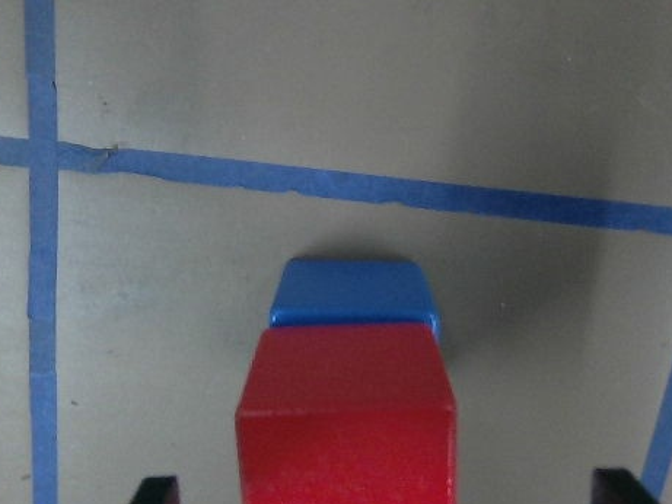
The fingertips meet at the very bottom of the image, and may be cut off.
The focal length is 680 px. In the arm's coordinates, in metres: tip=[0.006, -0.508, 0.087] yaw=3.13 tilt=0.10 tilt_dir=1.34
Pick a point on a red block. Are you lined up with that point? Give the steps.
Red block: pixel (346, 411)
Going straight down, the gripper lands at: (380, 488)
Offset right in the picture ≈ -0.007 m
Offset up in the picture ≈ 0.022 m
Picture right, in the arm's axes = (cos(yaw), sin(yaw)) = (cos(3.13), sin(3.13)) = (-1.000, 0.012)
Picture up, in the arm's axes = (-sin(yaw), cos(yaw)) = (-0.012, -1.000)
Move = offset right × picture right + offset up × picture up = -0.007 × (-1.000, 0.012) + 0.022 × (-0.012, -1.000) = (0.007, -0.022) m
Goal = tip + move = (0.006, -0.508) + (0.007, -0.022) = (0.013, -0.530) m
Distance to move = √(0.007² + (-0.022)²) = 0.023 m
Lined up (within 0.02 m)? 0.023 ≥ 0.02, so no
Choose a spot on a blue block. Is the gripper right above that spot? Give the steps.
Blue block: pixel (322, 292)
Going straight down, the gripper lands at: (380, 488)
Offset right in the picture ≈ -0.014 m
Offset up in the picture ≈ 0.033 m
Picture right, in the arm's axes = (cos(yaw), sin(yaw)) = (cos(3.13), sin(3.13)) = (-1.000, 0.012)
Picture up, in the arm's axes = (-sin(yaw), cos(yaw)) = (-0.012, -1.000)
Move = offset right × picture right + offset up × picture up = -0.014 × (-1.000, 0.012) + 0.033 × (-0.012, -1.000) = (0.014, -0.033) m
Goal = tip + move = (0.006, -0.508) + (0.014, -0.033) = (0.020, -0.541) m
Distance to move = √(0.014² + (-0.033)²) = 0.036 m
Lined up (within 0.02 m)? 0.036 ≥ 0.02, so no
